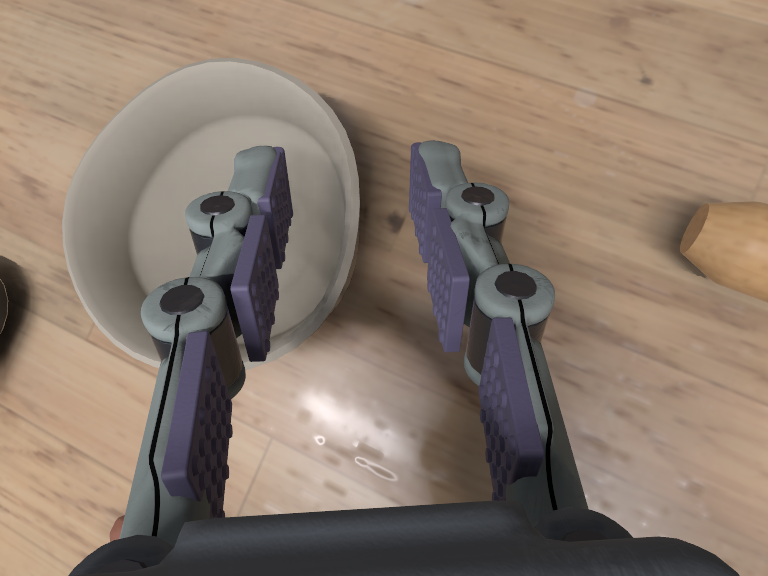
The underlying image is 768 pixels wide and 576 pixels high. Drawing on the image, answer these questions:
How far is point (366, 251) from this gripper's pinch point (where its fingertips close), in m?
0.07

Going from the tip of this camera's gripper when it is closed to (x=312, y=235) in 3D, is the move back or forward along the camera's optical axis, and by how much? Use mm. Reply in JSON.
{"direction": "forward", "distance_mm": 63}

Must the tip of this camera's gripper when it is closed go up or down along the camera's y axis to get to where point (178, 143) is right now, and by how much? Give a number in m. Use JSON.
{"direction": "up", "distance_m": 0.035}

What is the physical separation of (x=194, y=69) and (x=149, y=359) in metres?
0.10

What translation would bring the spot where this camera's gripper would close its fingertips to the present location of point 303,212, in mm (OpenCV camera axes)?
(-23, -10, 65)

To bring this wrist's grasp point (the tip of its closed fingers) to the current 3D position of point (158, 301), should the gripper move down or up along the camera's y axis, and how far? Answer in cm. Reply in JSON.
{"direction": "down", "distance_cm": 2.2}

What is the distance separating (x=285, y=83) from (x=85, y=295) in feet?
0.31

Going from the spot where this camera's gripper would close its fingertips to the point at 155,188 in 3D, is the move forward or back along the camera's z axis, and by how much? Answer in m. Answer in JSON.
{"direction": "forward", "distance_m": 0.060}

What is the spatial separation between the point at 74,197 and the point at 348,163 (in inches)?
3.79

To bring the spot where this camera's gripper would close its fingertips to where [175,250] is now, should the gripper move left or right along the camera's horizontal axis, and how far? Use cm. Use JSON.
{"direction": "left", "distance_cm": 7.3}

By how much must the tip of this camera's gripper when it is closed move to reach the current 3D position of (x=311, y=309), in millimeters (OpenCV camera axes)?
(-16, 27, 42)

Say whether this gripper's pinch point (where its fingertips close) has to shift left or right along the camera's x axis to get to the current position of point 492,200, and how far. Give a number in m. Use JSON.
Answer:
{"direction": "right", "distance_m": 0.034}

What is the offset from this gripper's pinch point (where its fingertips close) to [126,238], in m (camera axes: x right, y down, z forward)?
(-0.087, 0.001, 0.055)

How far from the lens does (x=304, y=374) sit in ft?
0.66

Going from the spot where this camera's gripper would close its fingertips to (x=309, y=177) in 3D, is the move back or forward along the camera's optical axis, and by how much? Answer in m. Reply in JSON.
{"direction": "forward", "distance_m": 0.057}

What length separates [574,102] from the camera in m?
0.20

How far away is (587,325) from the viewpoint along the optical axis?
0.606ft

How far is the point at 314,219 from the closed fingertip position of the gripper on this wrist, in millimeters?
64

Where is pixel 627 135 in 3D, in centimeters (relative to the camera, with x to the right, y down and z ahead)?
(8.9, -5.6, 19.0)

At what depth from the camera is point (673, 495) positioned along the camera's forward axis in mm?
174
